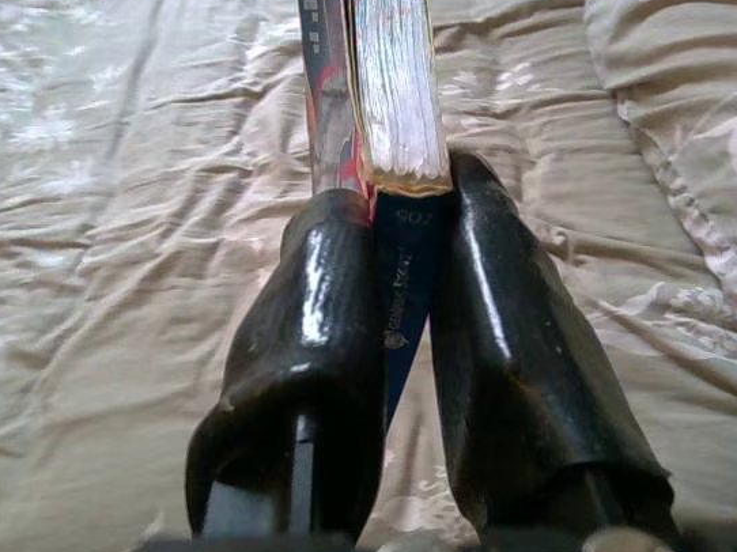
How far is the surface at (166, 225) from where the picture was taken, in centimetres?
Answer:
Approx. 54 centimetres.
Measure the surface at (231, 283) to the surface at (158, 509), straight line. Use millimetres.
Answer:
Approx. 189 millimetres.
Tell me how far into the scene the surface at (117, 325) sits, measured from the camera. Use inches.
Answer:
Approx. 19 inches.
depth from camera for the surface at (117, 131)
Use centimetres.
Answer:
Approx. 64 centimetres.
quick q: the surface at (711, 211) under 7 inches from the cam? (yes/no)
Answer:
No.
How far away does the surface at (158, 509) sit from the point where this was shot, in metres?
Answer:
Approx. 0.38 metres.
